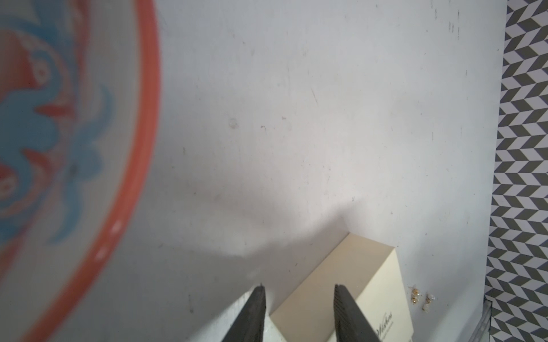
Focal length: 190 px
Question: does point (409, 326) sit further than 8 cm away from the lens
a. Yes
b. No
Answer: a

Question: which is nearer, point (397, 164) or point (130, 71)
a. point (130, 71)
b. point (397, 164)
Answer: a

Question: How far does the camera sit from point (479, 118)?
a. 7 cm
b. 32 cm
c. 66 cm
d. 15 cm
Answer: b

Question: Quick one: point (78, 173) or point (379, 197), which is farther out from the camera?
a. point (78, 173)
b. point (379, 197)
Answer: b

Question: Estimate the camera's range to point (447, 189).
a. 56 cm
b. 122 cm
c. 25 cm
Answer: c

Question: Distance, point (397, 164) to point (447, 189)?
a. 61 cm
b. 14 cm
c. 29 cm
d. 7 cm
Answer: b

